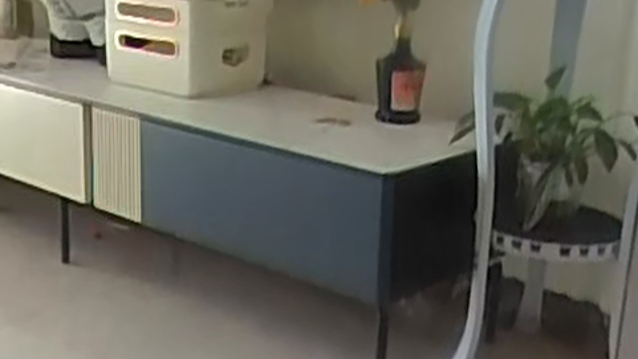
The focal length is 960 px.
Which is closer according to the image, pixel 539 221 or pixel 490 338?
pixel 539 221

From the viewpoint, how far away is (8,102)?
199.4 centimetres

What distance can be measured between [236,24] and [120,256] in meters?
0.582

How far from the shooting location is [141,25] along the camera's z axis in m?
2.133

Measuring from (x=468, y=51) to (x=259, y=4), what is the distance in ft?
1.547

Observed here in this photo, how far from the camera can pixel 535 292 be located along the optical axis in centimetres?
184.1

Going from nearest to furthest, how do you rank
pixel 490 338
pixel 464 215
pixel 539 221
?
1. pixel 539 221
2. pixel 464 215
3. pixel 490 338

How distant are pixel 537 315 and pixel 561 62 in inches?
20.22

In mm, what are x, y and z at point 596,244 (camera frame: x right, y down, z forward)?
(449, 105, 1542)

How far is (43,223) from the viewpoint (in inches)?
94.89

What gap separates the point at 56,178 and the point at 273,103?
1.651 feet

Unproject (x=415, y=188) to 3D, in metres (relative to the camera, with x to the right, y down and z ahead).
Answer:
(0.156, 0.015, 1.542)

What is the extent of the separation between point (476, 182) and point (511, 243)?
0.439 ft

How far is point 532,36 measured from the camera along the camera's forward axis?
1598 mm

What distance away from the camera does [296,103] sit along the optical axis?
2.123m

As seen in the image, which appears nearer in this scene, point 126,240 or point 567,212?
point 567,212

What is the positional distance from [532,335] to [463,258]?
12.62 inches

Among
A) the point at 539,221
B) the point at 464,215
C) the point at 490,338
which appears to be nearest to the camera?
the point at 539,221

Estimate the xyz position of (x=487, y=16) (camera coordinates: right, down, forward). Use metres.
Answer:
(0.275, -0.267, 1.563)

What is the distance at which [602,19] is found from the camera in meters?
1.628

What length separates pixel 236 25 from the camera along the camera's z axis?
207.3cm

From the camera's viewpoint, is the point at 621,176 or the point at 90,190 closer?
the point at 621,176

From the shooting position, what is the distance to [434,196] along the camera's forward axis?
1.582 meters
